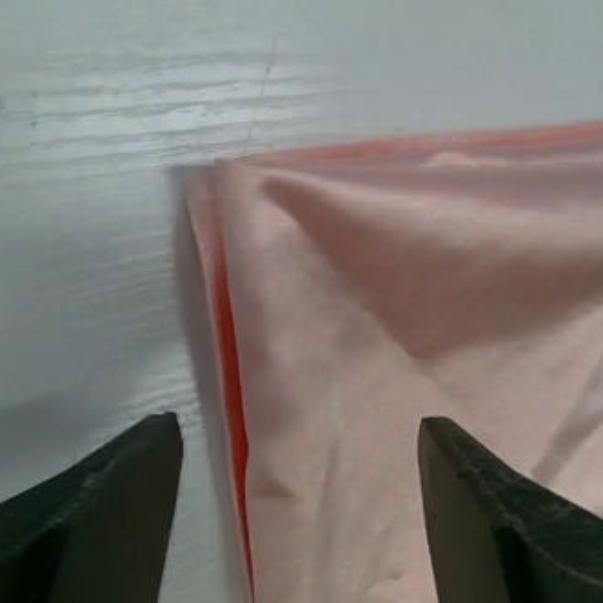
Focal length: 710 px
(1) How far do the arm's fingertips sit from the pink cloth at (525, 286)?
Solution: approx. 0.128 m
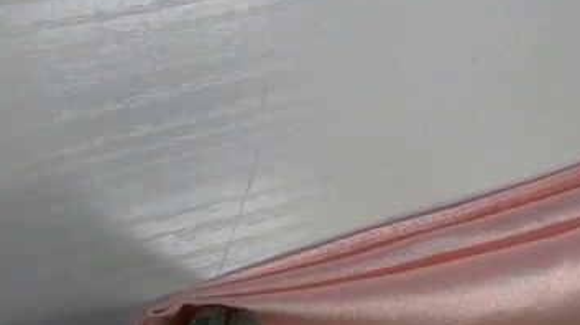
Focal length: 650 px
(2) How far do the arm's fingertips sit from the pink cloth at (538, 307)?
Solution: approx. 0.113 m
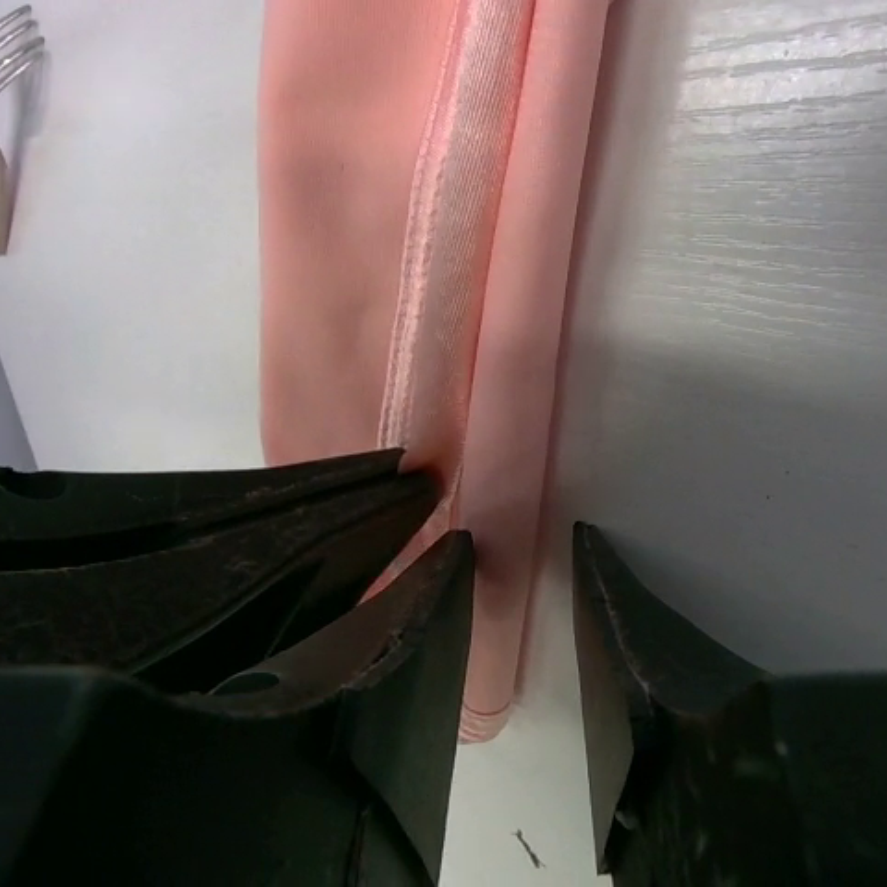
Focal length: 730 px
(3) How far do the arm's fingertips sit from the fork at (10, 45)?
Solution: approx. 0.319 m
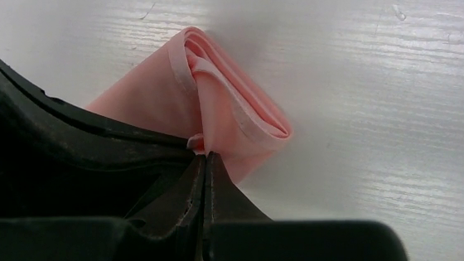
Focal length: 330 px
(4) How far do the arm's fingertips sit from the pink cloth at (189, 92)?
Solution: approx. 0.034 m
